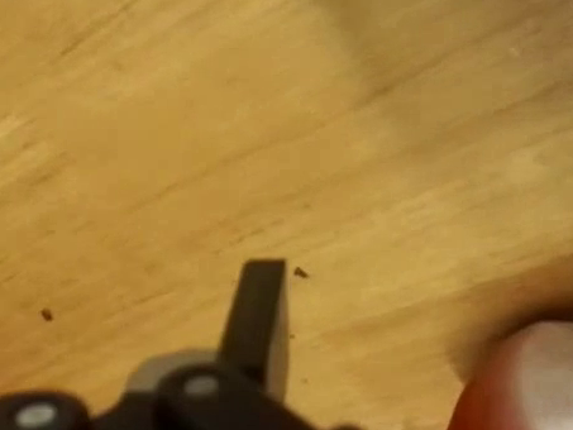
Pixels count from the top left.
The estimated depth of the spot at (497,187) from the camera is 0.24 m.
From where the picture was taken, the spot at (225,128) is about 0.25 m away.
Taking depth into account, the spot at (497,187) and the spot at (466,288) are 0.04 m apart.
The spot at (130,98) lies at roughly 0.25 m from the camera.
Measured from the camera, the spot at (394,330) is 0.29 m away.
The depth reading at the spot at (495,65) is 0.22 m.
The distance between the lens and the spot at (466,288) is 0.27 m.
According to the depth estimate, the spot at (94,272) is 0.30 m from the camera.
